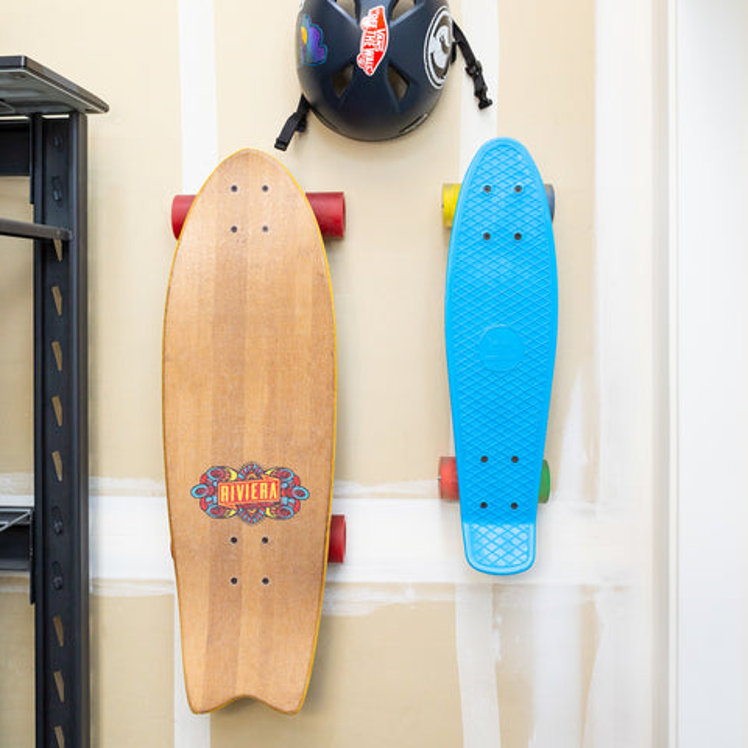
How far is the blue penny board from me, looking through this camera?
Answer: 1.2 m.
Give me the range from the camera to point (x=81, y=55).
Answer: 1.3 m.
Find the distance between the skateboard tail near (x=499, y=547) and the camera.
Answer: 1.2 m.
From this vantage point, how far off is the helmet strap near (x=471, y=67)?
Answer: 1.2 m.
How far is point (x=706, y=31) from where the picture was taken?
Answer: 1.2 m.
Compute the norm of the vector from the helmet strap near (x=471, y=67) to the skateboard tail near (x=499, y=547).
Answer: 0.6 m.
